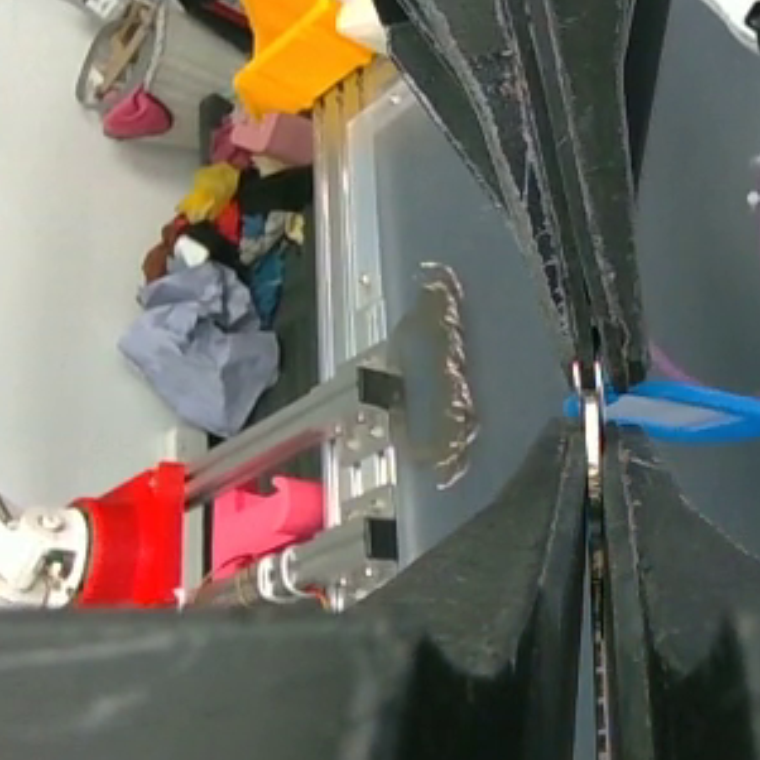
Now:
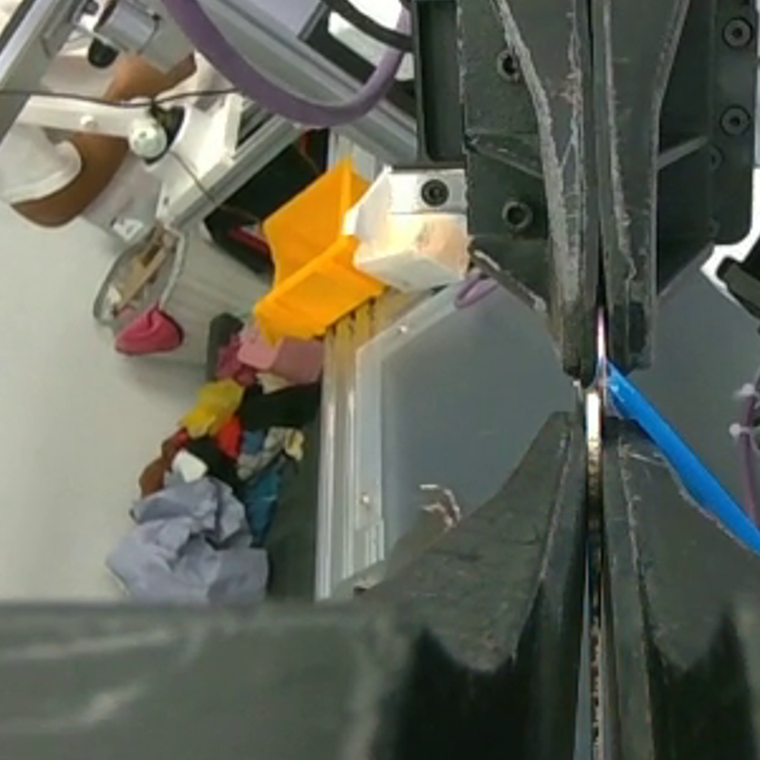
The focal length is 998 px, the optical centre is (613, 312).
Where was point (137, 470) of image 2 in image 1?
[139, 257]
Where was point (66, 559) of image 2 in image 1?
[79, 345]
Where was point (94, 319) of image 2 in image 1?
[78, 102]
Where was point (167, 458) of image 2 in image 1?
[168, 243]
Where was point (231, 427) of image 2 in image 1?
[229, 212]
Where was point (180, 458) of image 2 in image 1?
[181, 243]
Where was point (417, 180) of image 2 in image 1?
moved
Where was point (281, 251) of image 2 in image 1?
[259, 18]
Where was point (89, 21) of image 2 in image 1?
out of view
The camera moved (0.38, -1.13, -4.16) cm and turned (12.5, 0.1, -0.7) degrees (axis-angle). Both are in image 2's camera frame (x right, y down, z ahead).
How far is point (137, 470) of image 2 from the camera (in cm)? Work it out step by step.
Match in image 1: (139, 257)
Lens distortion: small
Corrected for the turn = (139, 257) rotated by (-12.5, -0.1, 0.7) degrees = (131, 470)
Shift in x = 131 - 137 = -6 px, too small to triangulate
Estimated depth ≈ 244.9 cm
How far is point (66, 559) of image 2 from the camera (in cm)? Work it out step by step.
Match in image 1: (79, 345)
Lens distortion: small
Corrected for the turn = (79, 345) rotated by (-12.5, -0.1, 0.7) degrees = (58, 561)
Shift in x = 58 - 66 = -8 px, too small to triangulate
Estimated depth ≈ 219.9 cm
